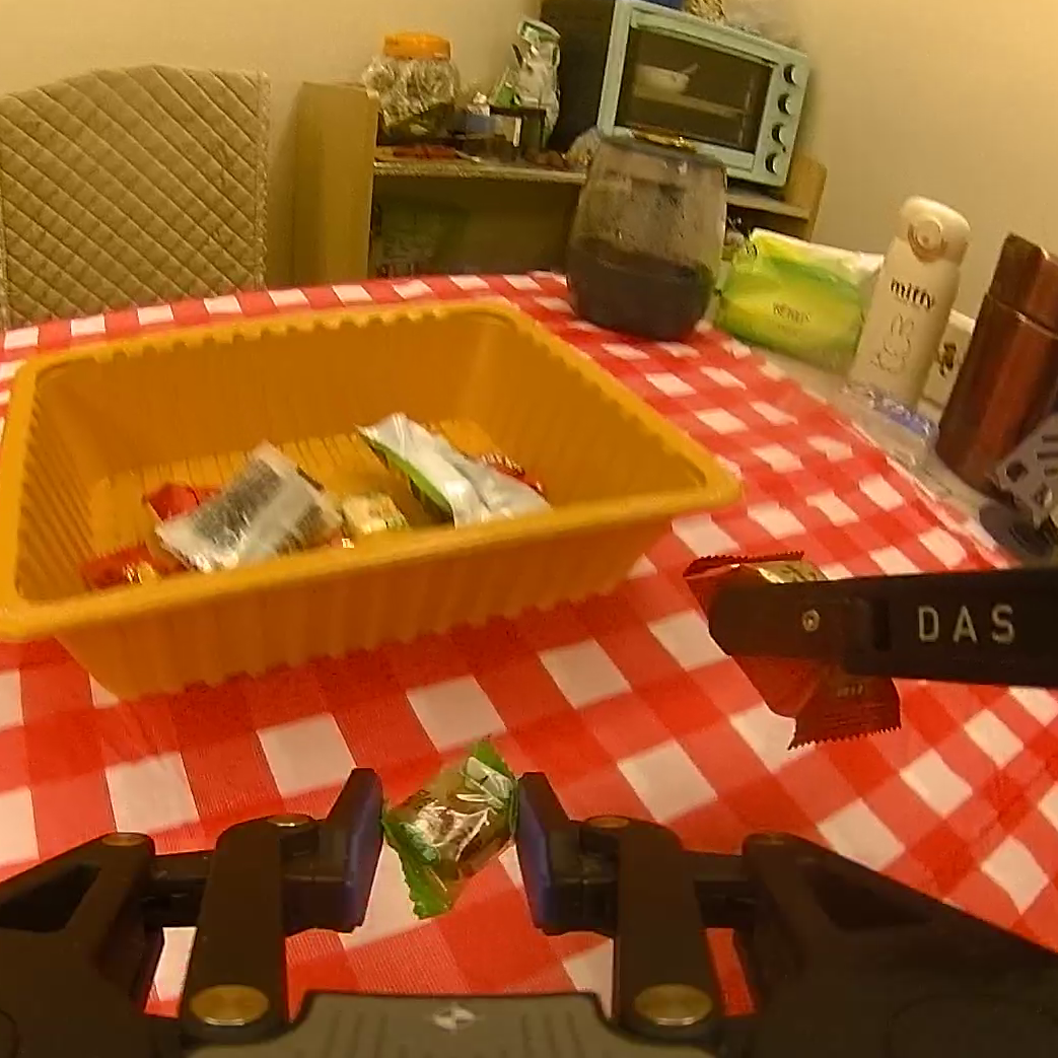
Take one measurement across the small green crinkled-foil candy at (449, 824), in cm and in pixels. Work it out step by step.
Real size ≈ 1.9 cm
Edges: (422, 788), (482, 866)
Apparent size = √((482 - 422)² + (866 - 788)²) = 98 px
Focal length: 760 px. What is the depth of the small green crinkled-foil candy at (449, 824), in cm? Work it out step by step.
Distance from the camera = focal length · real size / apparent size = 760 · 1.9 / 98 = 14.7 cm
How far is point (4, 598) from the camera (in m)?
0.189
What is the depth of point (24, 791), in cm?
21.6
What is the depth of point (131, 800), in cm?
22.1
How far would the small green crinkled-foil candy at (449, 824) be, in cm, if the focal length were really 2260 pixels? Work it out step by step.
Distance from the camera = focal length · real size / apparent size = 2260 · 1.9 / 98 = 43.8 cm
